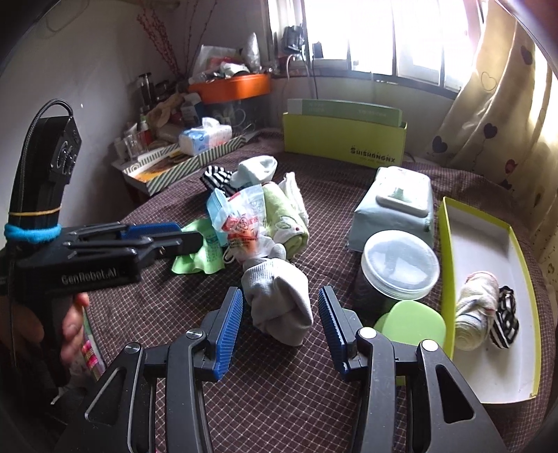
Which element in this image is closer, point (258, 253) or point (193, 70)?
point (258, 253)

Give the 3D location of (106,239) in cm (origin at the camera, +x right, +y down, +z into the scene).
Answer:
(-15.6, 0.3, 14.8)

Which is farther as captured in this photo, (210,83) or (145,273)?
(210,83)

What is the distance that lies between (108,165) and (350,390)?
126.2 centimetres

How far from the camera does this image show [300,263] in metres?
0.240

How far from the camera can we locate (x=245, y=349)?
0.169 m

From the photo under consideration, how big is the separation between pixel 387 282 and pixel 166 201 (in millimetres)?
391

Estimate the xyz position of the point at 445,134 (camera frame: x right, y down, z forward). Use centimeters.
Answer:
(44.4, -27.2, 39.0)

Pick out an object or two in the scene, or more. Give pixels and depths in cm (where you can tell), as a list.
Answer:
- green lid (411, 321): 11.5 cm
- clear lid (397, 265)
- lime box (345, 139): 39.8 cm
- crumpled grey sock (279, 300): 16.1 cm
- lime tray (488, 251)
- rolled white sock (474, 310)

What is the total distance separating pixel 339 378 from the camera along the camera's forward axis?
14.2 cm

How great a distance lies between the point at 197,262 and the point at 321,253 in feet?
0.473

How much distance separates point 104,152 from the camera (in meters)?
0.760

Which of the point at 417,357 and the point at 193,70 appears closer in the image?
the point at 417,357

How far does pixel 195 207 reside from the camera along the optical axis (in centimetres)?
34.3

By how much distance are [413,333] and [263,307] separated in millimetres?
114

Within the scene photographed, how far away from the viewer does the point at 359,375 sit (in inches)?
2.47

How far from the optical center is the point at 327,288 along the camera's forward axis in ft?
0.376

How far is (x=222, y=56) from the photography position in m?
0.546
